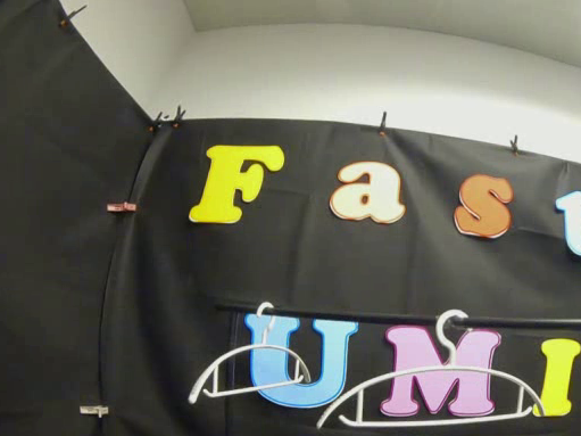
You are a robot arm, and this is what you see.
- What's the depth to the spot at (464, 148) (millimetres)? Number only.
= 1182
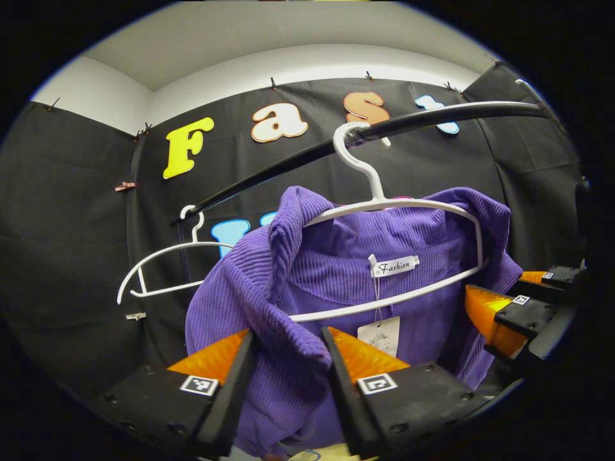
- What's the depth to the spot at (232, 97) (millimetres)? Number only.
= 782
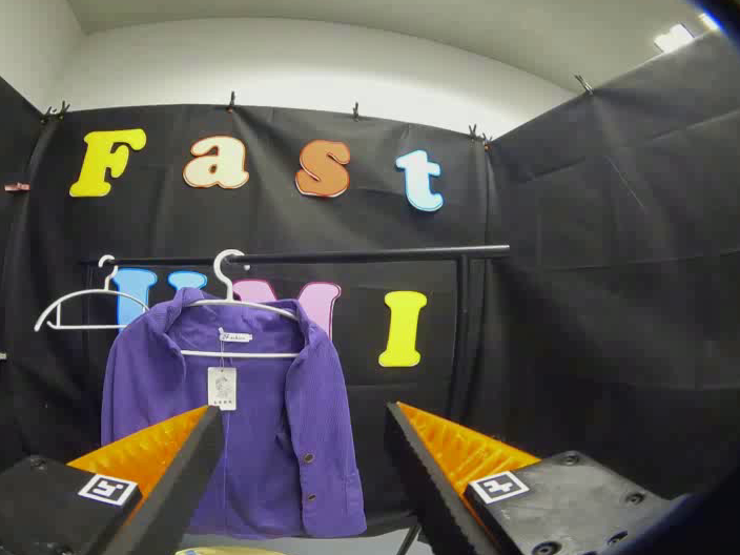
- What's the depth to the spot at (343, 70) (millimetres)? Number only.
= 1570
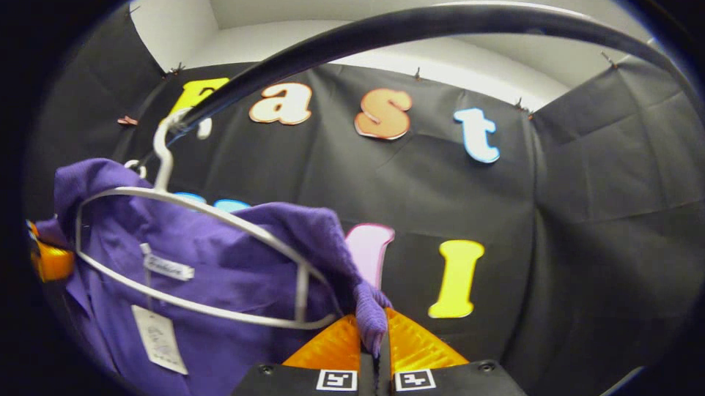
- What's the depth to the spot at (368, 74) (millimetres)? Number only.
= 882
